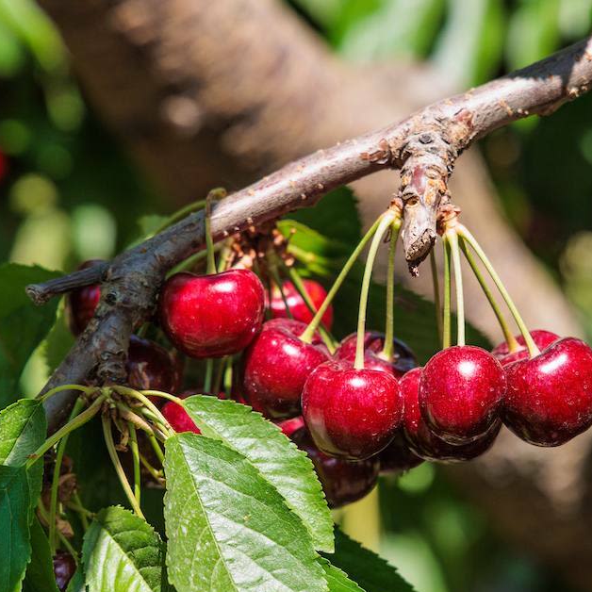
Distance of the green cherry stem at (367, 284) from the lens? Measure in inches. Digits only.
15.8
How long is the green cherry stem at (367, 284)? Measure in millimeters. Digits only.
37
